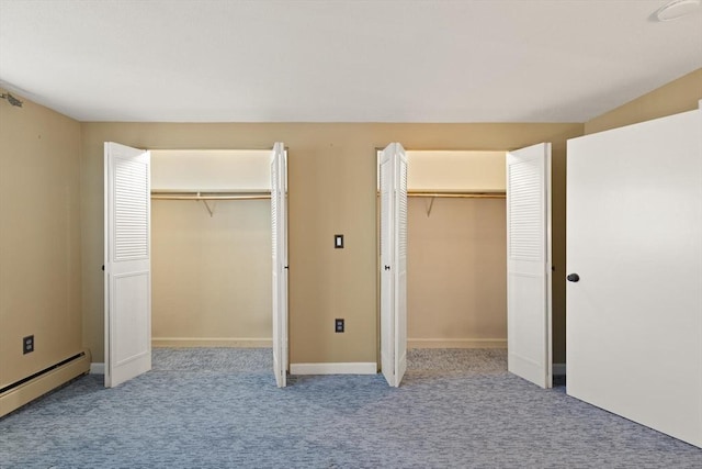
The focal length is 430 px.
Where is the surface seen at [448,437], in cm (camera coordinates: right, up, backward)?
(60, -125, -267)

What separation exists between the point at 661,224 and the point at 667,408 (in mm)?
1160

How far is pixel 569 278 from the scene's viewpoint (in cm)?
335

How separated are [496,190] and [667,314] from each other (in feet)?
7.40

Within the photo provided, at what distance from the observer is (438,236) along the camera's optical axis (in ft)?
16.0

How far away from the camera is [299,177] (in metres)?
3.99

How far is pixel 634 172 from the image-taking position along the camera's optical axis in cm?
294

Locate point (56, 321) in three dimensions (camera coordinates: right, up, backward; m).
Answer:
(-2.47, -0.73, -3.63)

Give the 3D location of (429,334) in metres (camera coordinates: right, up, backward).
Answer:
(0.88, -1.12, -4.87)

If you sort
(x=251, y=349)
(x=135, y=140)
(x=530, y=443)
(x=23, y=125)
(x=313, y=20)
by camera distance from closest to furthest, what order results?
(x=313, y=20)
(x=530, y=443)
(x=23, y=125)
(x=135, y=140)
(x=251, y=349)

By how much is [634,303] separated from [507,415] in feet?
3.76

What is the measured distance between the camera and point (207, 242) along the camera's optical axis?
4891 mm

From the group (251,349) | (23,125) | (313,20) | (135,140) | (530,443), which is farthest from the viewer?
(251,349)

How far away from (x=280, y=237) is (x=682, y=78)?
307 centimetres

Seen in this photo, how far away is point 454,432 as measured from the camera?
2742mm

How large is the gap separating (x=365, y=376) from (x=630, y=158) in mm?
2680

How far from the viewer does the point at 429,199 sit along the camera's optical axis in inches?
190

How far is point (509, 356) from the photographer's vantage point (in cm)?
397

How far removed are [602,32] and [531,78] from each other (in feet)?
2.18

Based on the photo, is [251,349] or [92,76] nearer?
[92,76]

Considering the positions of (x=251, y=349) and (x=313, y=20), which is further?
(x=251, y=349)

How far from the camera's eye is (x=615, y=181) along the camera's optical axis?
3053 millimetres

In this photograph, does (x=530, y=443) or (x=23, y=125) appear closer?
(x=530, y=443)
